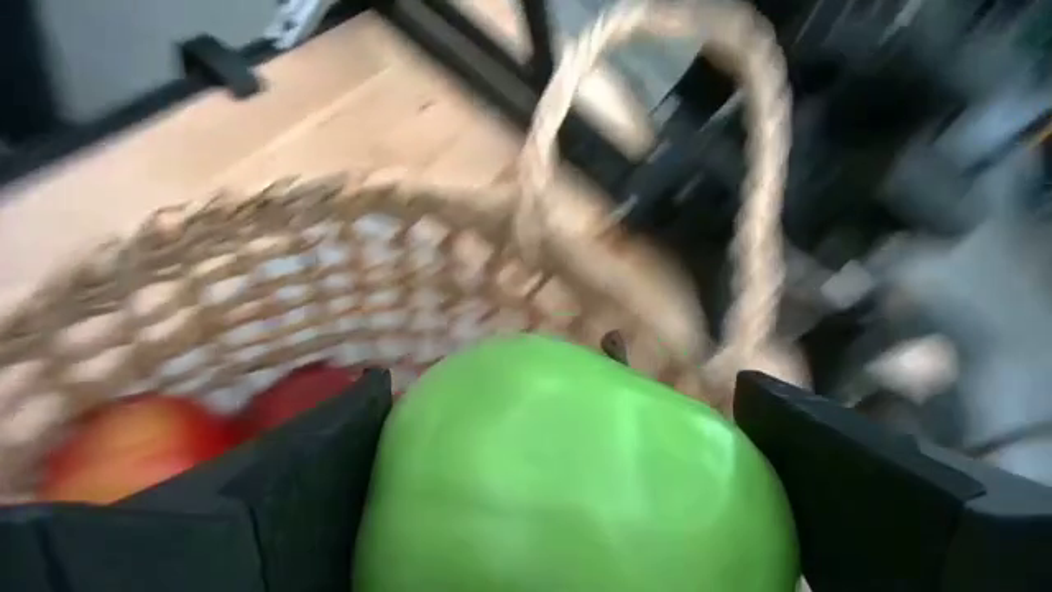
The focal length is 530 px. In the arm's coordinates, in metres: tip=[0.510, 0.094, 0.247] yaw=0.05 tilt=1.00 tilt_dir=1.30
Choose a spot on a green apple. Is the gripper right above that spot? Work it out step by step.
Green apple: at (566, 477)
Spot straight below the gripper: (573, 389)
Offset right in the picture ~ -0.016 m
Offset up in the picture ~ -0.024 m
Picture right, in the arm's axes = (cos(yaw), sin(yaw)) = (cos(0.05), sin(0.05)) = (0.999, 0.050)
Picture up, in the arm's axes = (-sin(yaw), cos(yaw)) = (-0.050, 0.999)
Move = offset right * picture right + offset up * picture up = -0.016 * (0.999, 0.050) + (-0.024) * (-0.050, 0.999) = (-0.015, -0.025) m
Target = tip + move = (0.510, 0.094) + (-0.015, -0.025) = (0.495, 0.069) m
Length of the move = sqrt((-0.015)**2 + (-0.025)**2) = 0.029 m
Lined up (within 0.02 m)? 0.029 >= 0.02, so no
